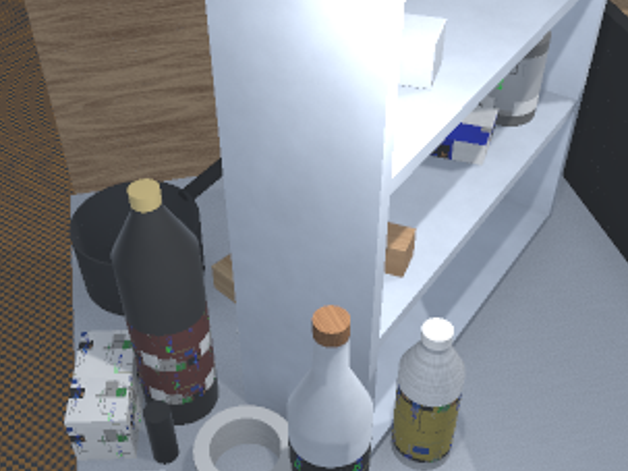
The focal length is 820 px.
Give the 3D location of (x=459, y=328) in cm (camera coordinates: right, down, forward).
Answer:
(17.6, 11.5, 102.2)

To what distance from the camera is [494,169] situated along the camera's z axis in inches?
37.62

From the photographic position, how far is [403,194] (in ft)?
3.030

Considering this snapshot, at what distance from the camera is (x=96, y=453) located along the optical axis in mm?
887

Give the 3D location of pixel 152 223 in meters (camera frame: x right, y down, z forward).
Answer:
(-0.152, -0.011, 0.764)

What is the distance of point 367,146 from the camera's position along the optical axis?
24.15 inches

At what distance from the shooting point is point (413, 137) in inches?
26.90

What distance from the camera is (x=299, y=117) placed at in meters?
0.637

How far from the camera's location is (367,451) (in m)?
0.740

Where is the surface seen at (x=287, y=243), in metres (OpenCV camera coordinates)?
(-0.025, 0.008, 0.737)

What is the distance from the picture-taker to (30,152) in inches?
94.45

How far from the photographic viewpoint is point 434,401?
0.808 meters

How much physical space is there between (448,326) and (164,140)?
74.3 cm
